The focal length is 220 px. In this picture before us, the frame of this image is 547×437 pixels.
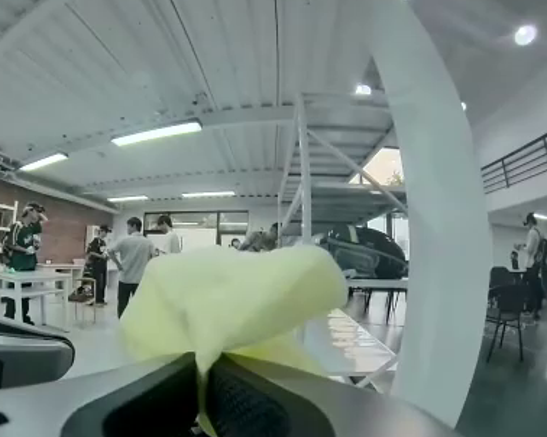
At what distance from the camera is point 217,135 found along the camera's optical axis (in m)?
3.258

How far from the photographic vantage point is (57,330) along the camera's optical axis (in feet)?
5.334

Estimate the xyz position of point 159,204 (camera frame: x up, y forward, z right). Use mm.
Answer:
(380, 4645, -2619)

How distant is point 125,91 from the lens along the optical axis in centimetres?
195.0

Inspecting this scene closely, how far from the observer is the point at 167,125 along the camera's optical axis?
86.60 inches

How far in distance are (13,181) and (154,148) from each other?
10.336 feet

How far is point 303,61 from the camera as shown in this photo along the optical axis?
204.6 centimetres

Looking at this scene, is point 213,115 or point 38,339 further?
point 213,115

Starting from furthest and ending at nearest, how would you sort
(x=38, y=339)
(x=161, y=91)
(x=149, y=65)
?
1. (x=161, y=91)
2. (x=149, y=65)
3. (x=38, y=339)

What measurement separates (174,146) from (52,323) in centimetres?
339.1

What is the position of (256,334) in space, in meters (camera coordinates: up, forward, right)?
(-0.054, 0.094, -0.006)

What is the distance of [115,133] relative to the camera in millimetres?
2579

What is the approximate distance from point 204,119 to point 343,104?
6.623 feet

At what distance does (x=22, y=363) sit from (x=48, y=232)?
5420 millimetres

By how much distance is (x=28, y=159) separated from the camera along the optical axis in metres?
2.351

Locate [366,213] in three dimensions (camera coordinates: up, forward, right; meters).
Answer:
(0.043, 1.585, 0.661)

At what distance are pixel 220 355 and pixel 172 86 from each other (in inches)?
107.25

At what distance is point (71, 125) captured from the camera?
2123mm

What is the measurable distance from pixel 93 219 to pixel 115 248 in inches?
109.72

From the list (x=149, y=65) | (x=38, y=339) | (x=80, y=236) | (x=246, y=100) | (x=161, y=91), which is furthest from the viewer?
(x=80, y=236)

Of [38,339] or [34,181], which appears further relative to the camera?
[34,181]

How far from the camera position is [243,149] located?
3770mm

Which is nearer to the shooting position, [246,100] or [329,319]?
[329,319]
